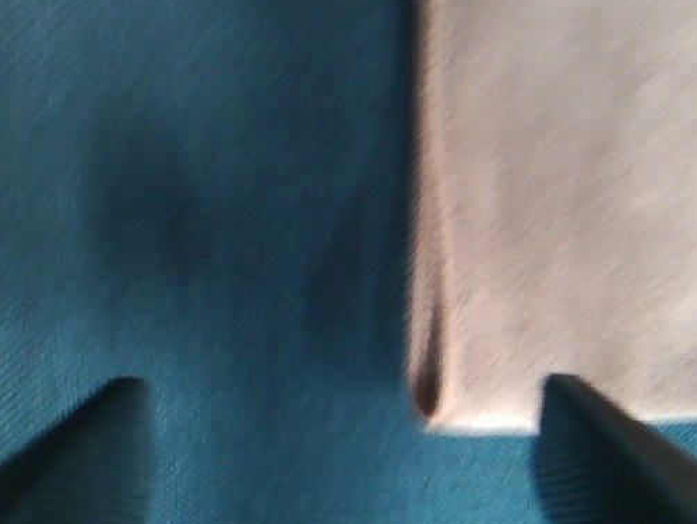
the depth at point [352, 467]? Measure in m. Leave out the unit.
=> 0.177
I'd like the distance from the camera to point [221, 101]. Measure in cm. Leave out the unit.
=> 14.3
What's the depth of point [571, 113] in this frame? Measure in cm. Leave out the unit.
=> 15.3
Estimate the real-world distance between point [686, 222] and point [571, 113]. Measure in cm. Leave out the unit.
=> 4.0
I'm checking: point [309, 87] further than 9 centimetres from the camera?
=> Yes.
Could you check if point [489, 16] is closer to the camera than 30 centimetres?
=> Yes.
